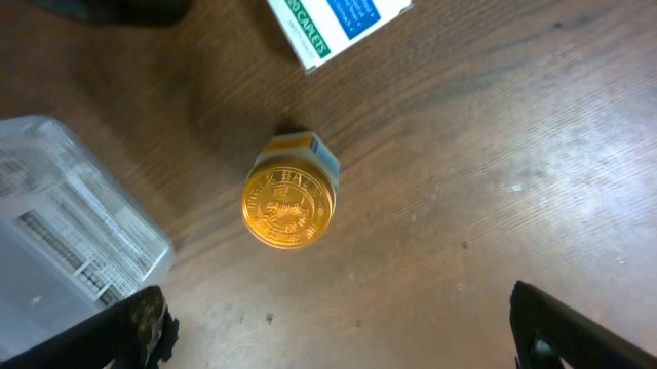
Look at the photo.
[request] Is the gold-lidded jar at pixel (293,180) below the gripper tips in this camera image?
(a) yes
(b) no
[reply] (b)
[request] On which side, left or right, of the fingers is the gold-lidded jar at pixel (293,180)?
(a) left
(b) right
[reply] (a)
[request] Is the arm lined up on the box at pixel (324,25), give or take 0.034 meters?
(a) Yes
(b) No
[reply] (b)
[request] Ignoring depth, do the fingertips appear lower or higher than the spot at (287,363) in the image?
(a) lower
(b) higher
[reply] (b)
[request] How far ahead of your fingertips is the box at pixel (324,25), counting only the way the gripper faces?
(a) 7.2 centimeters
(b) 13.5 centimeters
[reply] (a)
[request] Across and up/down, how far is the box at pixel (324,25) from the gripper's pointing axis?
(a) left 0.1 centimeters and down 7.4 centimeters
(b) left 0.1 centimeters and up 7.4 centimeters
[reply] (b)
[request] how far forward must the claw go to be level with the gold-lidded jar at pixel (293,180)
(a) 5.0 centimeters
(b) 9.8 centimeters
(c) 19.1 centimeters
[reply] (a)
